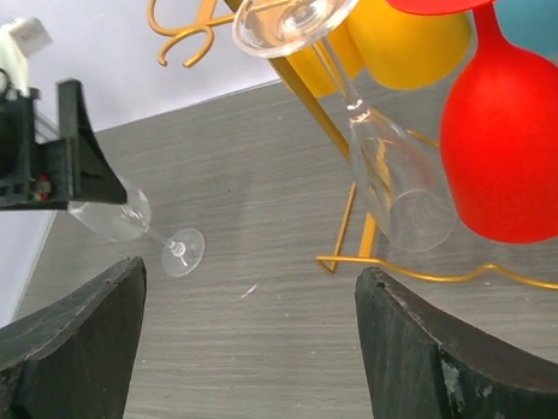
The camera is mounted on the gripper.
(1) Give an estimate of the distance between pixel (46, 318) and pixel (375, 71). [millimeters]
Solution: 351 mm.
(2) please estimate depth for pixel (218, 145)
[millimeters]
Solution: 766 mm.
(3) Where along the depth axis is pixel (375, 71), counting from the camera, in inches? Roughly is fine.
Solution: 16 in.
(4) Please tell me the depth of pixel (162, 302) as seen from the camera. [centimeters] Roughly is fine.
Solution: 66 cm.
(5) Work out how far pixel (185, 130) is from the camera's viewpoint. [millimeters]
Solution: 825 mm.
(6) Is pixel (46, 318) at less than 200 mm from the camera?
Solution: Yes.
